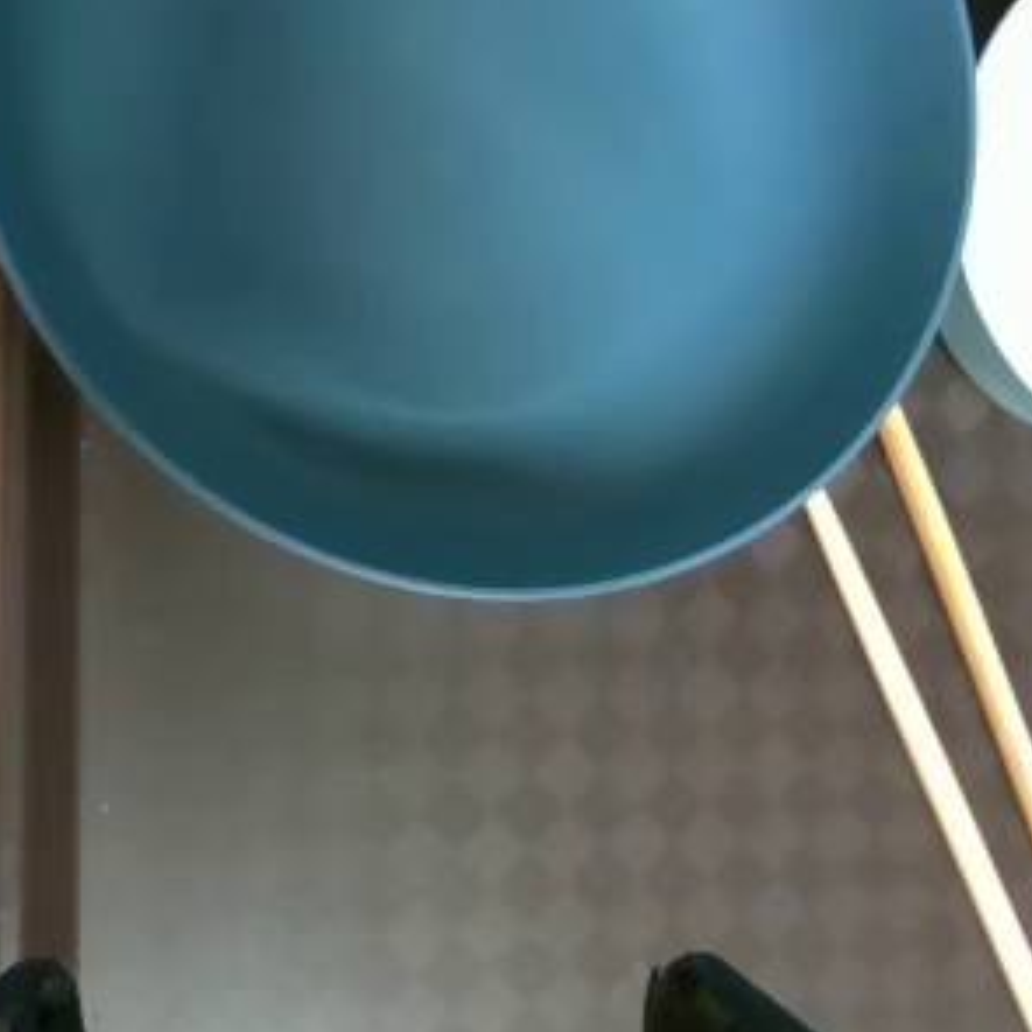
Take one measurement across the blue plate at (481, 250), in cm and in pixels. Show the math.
Real size ≈ 18.4 cm
Edge pixels: (19, 290), (942, 290)
Apparent size = 942 - 19 = 923 px
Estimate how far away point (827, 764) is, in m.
0.27
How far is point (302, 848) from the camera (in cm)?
24.9
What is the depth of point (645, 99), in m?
0.27
